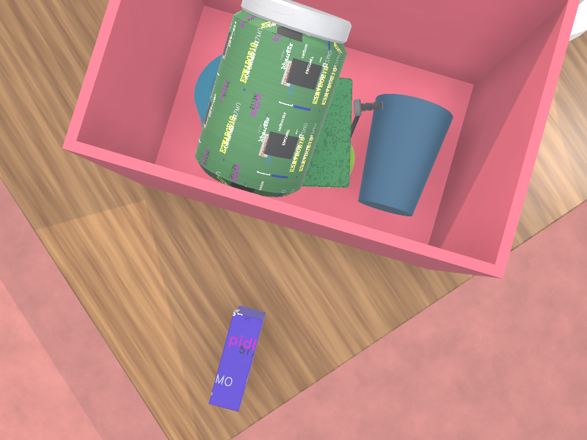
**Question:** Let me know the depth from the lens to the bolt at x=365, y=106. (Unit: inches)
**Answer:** 22.4 inches

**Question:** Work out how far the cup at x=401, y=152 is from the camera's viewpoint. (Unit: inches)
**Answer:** 22.0 inches

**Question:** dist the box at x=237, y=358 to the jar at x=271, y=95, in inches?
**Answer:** 9.8 inches

